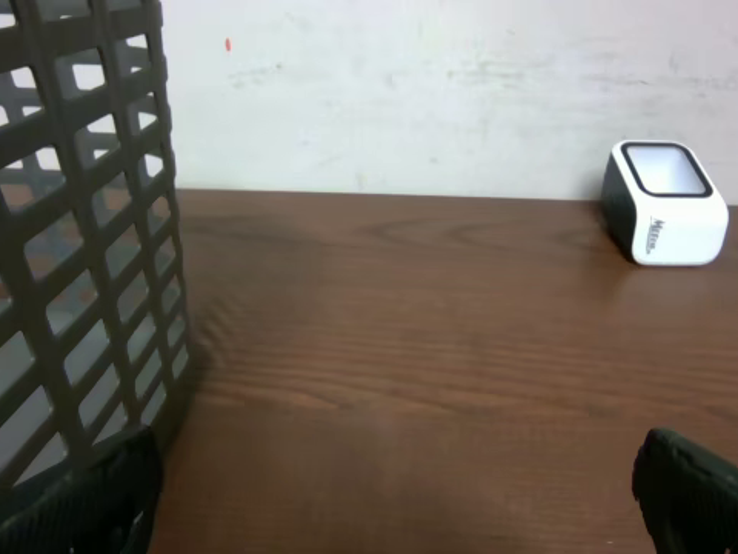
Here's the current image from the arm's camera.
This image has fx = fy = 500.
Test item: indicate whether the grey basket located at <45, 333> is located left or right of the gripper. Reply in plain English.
Left for the grey basket located at <45, 333>.
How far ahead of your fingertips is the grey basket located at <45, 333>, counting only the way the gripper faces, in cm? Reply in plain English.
Looks like 6.7 cm.
